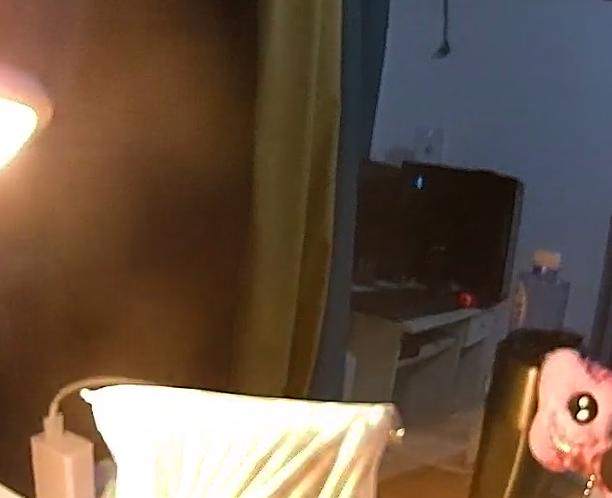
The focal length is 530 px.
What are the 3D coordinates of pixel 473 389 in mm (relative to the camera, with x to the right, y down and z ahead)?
(688, 534, 1978)

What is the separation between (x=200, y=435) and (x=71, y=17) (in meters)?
0.77

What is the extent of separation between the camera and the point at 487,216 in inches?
68.94

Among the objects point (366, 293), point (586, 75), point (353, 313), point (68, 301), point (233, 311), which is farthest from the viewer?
point (586, 75)

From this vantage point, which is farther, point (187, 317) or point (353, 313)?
point (353, 313)

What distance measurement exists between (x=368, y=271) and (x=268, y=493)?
157.3cm

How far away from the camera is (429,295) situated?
1.58 m

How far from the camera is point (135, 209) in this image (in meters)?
0.77

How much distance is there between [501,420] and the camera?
1.280 feet

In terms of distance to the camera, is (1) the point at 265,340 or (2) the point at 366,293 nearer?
(1) the point at 265,340

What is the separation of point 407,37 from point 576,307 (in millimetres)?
1306

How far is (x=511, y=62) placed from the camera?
197.0 centimetres

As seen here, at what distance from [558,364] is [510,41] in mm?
2161

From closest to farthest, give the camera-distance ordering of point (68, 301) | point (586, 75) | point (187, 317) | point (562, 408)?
point (562, 408)
point (68, 301)
point (187, 317)
point (586, 75)

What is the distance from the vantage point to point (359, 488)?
0.10 m

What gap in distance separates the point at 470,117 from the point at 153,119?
157.3cm

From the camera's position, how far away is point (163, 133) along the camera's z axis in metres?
0.81

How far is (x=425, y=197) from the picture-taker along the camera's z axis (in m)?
1.85

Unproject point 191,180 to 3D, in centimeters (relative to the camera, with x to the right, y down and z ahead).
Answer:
(-18.9, -12.0, 86.5)

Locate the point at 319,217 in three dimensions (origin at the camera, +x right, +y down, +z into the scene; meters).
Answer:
(0.026, -0.061, 1.015)

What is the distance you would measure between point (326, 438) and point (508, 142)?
210.9 cm

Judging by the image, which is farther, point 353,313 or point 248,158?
point 353,313

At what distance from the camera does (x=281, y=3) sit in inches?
34.53
